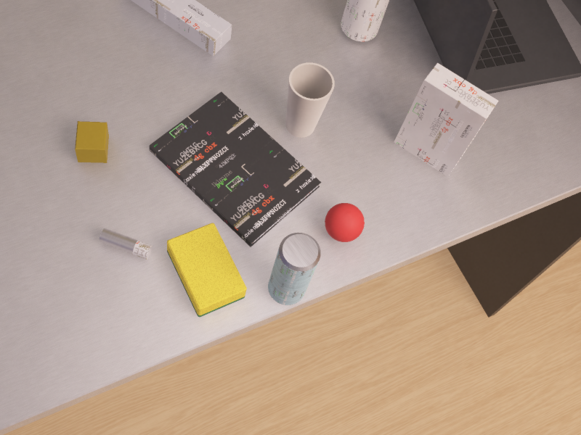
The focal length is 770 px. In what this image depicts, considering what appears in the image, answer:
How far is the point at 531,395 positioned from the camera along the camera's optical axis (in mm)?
1958

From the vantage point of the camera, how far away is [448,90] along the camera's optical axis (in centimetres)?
105.5

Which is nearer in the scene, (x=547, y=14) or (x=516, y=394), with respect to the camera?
(x=547, y=14)

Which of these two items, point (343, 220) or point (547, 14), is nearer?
point (343, 220)

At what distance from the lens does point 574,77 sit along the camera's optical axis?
130.9 cm

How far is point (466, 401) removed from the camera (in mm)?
1928

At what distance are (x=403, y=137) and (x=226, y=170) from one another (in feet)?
0.915

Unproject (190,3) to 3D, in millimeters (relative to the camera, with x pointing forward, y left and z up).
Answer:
(1226, 159, 342)

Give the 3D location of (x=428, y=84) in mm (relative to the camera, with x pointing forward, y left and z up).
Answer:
(1061, -190, 184)

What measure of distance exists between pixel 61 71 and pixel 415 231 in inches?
23.36

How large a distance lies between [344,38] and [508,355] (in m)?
1.080

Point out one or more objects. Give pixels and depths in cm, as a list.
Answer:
- cup [309,87]: 115.0 cm
- can [293,268]: 94.7 cm
- ball [344,222]: 107.3 cm
- block [91,142]: 109.0 cm

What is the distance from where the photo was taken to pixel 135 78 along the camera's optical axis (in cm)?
119.4

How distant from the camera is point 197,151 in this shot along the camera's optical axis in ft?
3.728

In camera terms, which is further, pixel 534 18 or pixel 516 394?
pixel 516 394

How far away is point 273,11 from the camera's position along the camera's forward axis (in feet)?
4.231

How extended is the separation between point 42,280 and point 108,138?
236mm

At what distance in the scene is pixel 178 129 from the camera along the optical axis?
1148 mm
